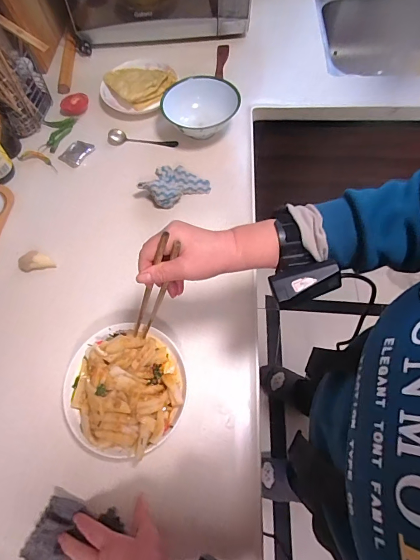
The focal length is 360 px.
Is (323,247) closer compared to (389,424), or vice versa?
(389,424)

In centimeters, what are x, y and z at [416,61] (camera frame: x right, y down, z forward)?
(66.3, -71.4, 116.2)

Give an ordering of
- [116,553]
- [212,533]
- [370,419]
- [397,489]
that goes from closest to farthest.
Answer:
[397,489], [370,419], [116,553], [212,533]

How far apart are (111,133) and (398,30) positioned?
1.00 metres

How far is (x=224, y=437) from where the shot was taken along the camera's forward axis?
531 mm

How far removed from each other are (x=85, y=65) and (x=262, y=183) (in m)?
0.61

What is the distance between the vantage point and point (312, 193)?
1.17 m

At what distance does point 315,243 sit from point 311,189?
33.10 inches

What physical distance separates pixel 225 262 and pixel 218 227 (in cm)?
33.0

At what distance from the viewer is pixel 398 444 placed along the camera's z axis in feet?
0.81

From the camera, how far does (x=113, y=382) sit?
1.647ft

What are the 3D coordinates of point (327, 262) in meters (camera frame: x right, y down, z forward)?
(0.117, -0.021, 0.376)

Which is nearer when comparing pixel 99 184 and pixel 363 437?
pixel 363 437

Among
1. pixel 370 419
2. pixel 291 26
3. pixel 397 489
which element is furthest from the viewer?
pixel 291 26

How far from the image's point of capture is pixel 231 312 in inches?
23.46

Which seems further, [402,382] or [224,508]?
[224,508]

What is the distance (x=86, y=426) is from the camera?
1.632ft

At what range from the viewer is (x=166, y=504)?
50.5cm

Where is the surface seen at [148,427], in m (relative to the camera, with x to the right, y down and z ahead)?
(-0.086, 0.194, 0.502)

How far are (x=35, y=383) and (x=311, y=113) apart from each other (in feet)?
2.59

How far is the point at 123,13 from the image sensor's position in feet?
2.94

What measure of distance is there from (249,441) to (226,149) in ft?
1.78

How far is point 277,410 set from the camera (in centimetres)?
136.6
